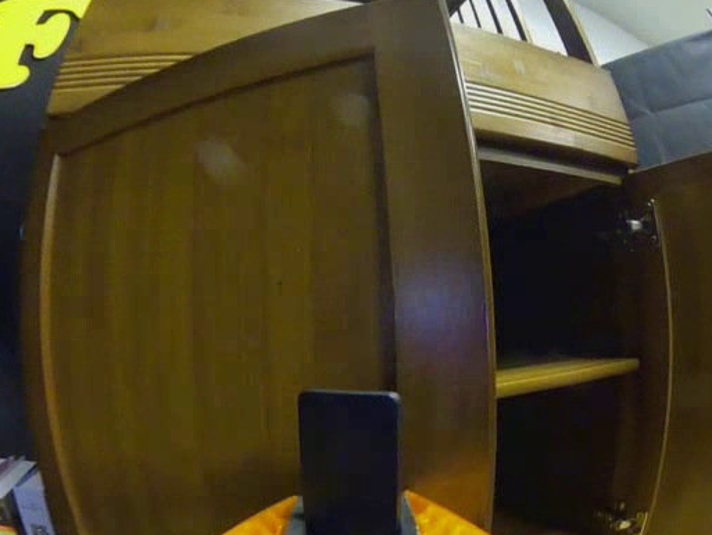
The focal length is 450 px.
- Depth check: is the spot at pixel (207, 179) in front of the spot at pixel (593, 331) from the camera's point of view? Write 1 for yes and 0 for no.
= 1
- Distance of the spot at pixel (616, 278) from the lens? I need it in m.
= 0.439
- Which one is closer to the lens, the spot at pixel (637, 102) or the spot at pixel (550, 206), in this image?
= spot at pixel (550, 206)
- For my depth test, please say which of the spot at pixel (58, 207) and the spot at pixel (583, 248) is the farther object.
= spot at pixel (583, 248)
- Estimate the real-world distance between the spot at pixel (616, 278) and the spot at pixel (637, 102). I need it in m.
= 1.060
